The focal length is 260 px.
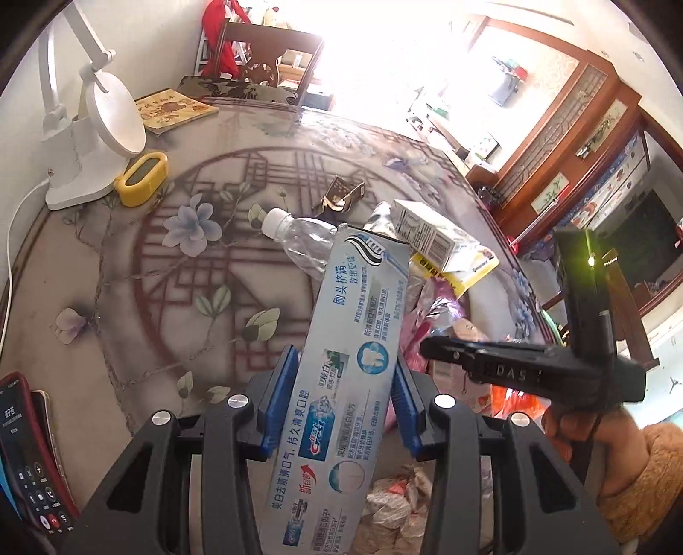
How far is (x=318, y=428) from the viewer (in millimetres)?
84

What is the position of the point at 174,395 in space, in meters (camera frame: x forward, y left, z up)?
(0.164, 0.132, -0.086)

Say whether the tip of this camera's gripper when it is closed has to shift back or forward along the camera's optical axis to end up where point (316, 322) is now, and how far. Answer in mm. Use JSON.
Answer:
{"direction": "back", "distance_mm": 30}

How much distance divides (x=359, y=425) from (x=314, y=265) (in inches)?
7.37

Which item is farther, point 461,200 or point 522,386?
point 461,200

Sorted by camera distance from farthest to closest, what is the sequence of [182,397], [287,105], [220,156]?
[287,105] > [220,156] > [182,397]

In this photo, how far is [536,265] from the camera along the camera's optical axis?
2.330 m

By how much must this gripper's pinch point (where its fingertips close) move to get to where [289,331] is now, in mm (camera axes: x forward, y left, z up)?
(102, 47, -4)

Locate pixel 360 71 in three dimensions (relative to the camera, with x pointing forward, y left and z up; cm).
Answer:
(362.4, -35.4, 397.6)

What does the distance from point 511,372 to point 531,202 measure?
8.886ft

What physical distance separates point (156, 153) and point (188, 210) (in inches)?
4.51

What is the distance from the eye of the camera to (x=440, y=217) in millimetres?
299

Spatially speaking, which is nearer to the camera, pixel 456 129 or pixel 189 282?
pixel 189 282

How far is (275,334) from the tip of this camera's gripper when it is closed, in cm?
11.1

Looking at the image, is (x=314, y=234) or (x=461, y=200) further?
(x=461, y=200)

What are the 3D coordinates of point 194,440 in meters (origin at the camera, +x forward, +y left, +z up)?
(0.060, 0.045, -0.046)

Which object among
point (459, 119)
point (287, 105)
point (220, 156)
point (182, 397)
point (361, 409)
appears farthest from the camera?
point (459, 119)

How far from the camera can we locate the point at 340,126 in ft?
1.730

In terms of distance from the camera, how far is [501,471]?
2.10 inches

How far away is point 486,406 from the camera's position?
7.28 inches

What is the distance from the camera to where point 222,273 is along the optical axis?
238 millimetres

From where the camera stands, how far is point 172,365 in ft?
0.576

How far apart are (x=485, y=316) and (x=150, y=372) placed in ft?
1.340

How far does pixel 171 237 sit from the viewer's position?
235mm

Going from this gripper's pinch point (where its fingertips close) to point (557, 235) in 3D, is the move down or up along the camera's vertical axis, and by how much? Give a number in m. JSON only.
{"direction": "up", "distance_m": 0.067}

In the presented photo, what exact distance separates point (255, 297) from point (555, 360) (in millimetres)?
240

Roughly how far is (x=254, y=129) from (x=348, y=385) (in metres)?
0.480
